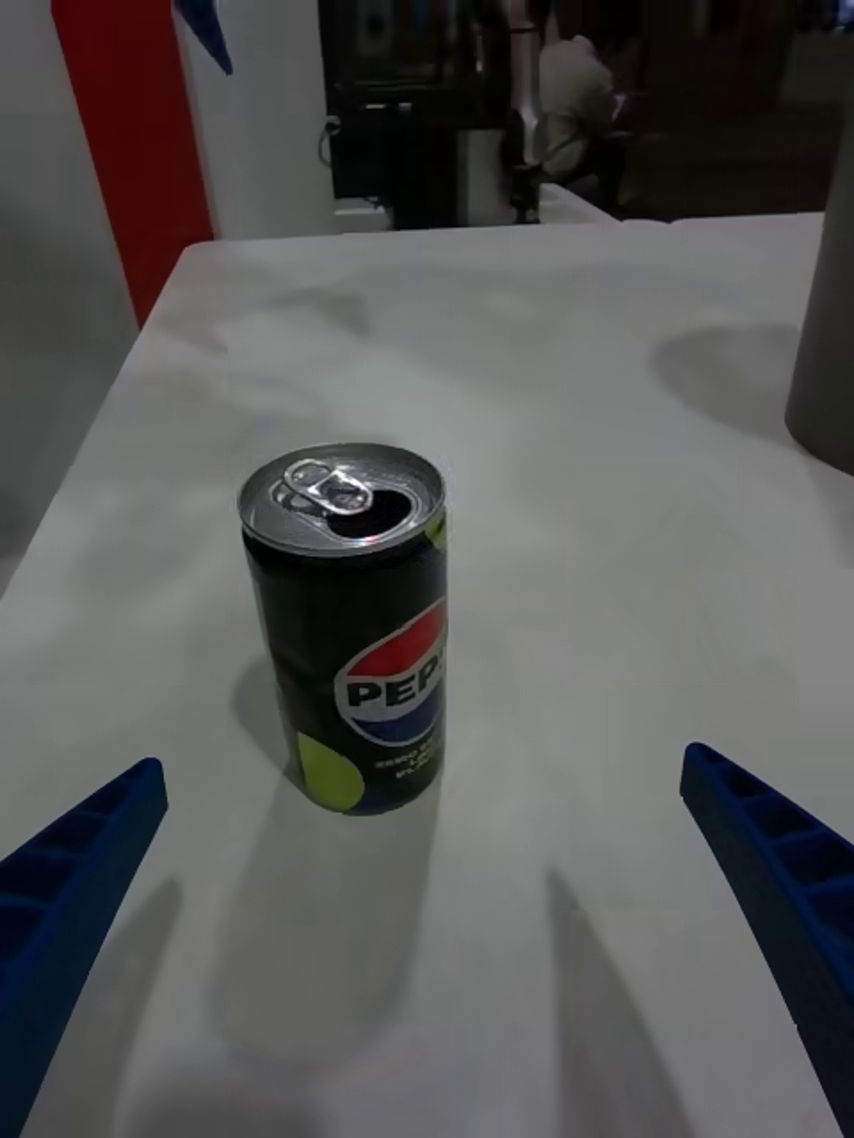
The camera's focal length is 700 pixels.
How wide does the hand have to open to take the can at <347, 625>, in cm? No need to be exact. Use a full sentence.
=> The width across the can at <347, 625> works out to 5 cm.
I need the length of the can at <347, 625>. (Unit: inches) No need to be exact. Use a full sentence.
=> The real-world length of the can at <347, 625> comes to approximately 4 in.
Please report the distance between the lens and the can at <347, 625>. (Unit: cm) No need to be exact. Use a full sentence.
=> The can at <347, 625> lies at roughly 17 cm from the camera.
